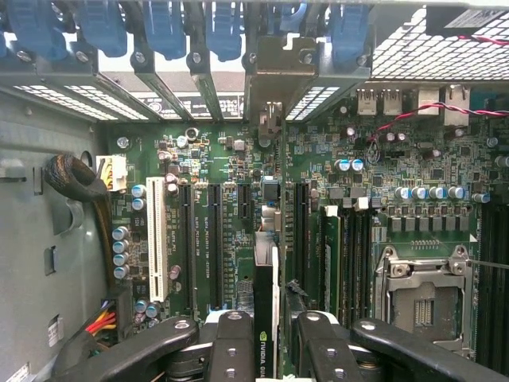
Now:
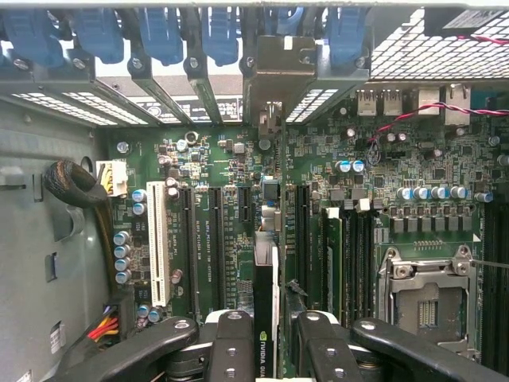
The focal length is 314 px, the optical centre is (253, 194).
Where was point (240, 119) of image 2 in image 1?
[241, 116]
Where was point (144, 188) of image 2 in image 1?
[143, 183]
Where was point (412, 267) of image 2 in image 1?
[409, 266]
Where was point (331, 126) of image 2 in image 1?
[331, 125]
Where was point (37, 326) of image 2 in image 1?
[36, 319]
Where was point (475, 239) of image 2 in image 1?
[471, 240]
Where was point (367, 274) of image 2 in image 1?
[364, 272]
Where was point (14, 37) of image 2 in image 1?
[18, 28]
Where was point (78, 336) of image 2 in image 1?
[76, 329]
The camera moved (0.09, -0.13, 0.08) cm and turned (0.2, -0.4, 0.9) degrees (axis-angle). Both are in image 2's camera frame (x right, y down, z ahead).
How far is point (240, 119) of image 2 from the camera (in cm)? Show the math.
In image 1: (241, 116)
Lens distortion: small
Without the rotation = (241, 116) rotated by (-0.2, 0.4, -0.9) degrees = (242, 117)
Shift in x = 242 - 240 = 2 px, too small to triangulate
Estimated depth ≈ 21.5 cm
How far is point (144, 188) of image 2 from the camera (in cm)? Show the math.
In image 1: (143, 183)
Lens distortion: small
Without the rotation = (143, 183) rotated by (-0.2, 0.4, -0.9) degrees = (145, 186)
Shift in y = 186 - 188 = -2 px, too small to triangulate
Estimated depth ≈ 22.2 cm
